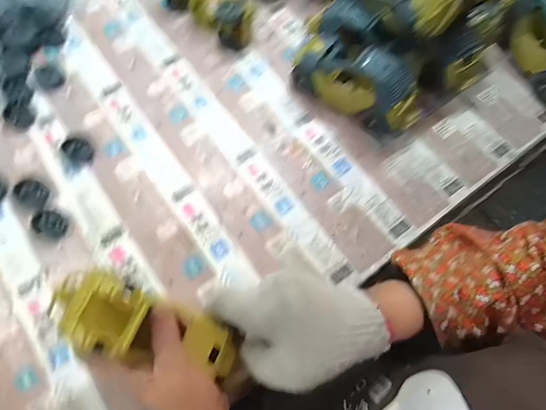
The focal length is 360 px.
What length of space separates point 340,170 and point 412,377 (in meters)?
0.252

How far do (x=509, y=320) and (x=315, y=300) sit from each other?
0.162m

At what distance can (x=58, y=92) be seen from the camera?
479mm

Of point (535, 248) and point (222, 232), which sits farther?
point (222, 232)

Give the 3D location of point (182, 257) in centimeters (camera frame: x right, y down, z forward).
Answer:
(-10.5, 6.0, 41.1)

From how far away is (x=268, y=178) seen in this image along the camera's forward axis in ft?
1.512

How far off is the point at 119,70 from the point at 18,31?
0.147 metres

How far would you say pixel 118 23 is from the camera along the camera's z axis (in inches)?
21.26

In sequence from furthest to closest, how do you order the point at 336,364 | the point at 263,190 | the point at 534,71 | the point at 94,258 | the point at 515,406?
the point at 534,71, the point at 263,190, the point at 94,258, the point at 336,364, the point at 515,406

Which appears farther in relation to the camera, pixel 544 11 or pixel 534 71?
pixel 534 71

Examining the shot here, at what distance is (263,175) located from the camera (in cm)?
46.1

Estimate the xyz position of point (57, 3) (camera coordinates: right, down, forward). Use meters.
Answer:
(-0.314, -0.294, 0.512)

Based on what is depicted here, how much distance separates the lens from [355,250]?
1.430 ft

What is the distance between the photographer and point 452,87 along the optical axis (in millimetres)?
494

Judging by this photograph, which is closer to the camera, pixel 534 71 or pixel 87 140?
pixel 87 140

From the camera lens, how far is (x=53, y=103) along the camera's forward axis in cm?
47.2

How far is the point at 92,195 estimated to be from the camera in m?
0.428

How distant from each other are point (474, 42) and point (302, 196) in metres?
0.275

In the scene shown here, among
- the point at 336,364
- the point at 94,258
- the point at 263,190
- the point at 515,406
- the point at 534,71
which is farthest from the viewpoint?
the point at 534,71

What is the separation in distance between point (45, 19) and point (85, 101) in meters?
0.147

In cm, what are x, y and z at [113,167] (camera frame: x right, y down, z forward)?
(-20.2, -4.7, 44.6)

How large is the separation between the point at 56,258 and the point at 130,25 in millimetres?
362

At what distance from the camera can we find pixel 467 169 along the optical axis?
48.8 cm
